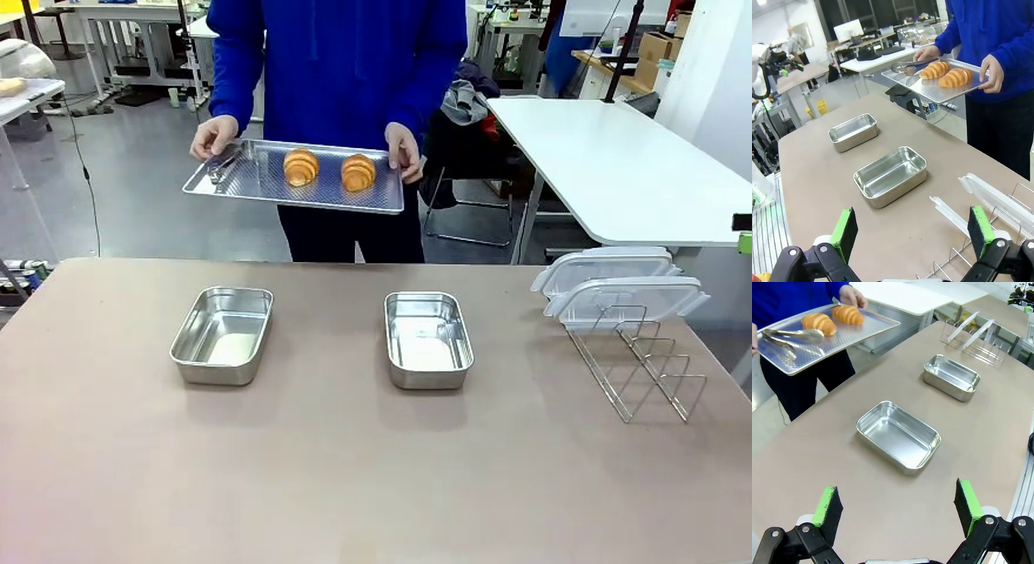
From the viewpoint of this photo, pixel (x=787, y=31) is 14.9 feet away.
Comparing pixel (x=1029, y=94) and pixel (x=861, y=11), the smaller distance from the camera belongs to pixel (x=1029, y=94).
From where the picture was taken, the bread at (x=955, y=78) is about 2.0 feet away.
